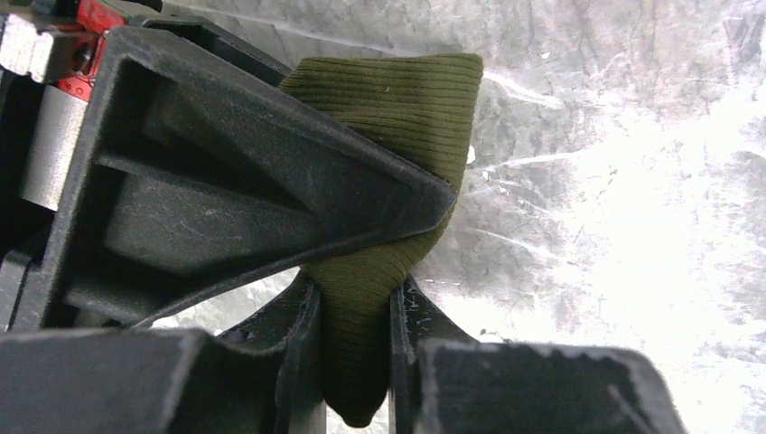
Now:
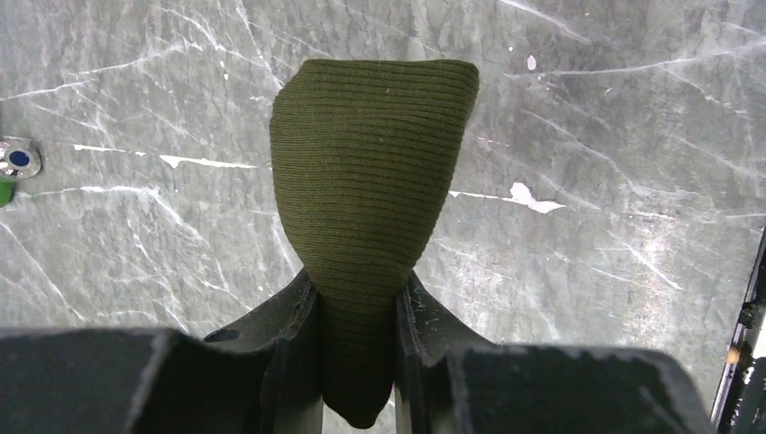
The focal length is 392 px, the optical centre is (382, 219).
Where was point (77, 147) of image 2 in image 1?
out of view
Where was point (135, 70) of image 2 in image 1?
out of view
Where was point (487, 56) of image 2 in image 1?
hidden
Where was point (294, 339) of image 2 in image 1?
on the gripper
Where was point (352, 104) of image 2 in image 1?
moved
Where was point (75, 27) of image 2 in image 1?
out of view
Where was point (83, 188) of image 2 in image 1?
out of view
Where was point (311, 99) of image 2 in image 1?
moved
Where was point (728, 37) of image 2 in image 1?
out of view
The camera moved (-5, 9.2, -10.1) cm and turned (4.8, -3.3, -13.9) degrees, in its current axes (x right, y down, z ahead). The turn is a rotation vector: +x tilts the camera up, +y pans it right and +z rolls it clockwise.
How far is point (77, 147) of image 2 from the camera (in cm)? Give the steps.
Match in image 1: out of view, so can't triangulate
Depth by eye ~ 37.7 cm
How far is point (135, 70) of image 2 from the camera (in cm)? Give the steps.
Match in image 1: out of view, so can't triangulate
Depth by eye ~ 33.8 cm
